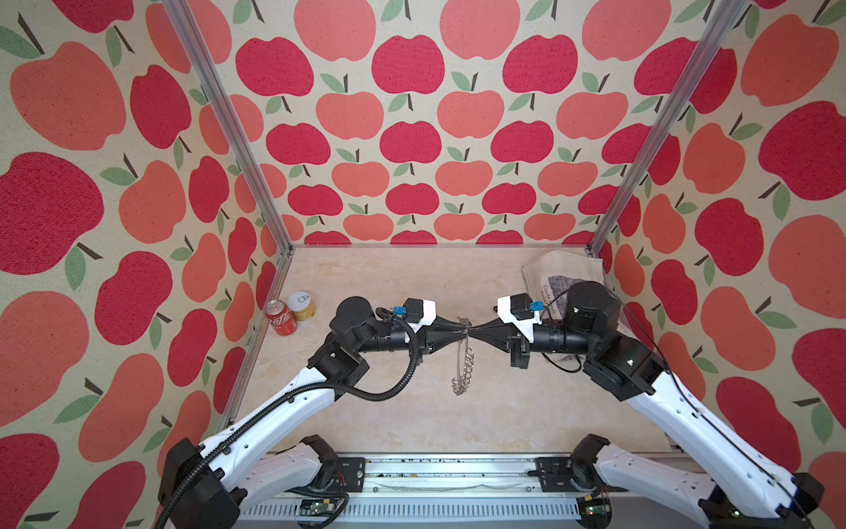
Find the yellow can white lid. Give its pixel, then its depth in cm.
(300, 303), 101.2 cm
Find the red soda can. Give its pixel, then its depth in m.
(283, 320), 0.931 m
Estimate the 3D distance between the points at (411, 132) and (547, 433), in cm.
90.7
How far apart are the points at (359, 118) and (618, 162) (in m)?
0.809
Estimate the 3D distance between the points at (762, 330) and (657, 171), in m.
0.526
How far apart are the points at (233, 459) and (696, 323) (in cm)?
99.9
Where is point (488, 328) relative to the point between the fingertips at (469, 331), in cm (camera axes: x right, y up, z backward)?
3.1, 0.9, 2.0
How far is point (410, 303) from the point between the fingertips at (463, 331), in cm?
10.9
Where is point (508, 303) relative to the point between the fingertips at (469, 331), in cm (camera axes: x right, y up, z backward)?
4.5, 5.8, 9.6
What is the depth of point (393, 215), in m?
1.182
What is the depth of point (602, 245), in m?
1.239
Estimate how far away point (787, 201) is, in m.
0.596
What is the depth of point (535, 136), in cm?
96.5
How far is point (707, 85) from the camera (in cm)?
78.6
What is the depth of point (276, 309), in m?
0.929
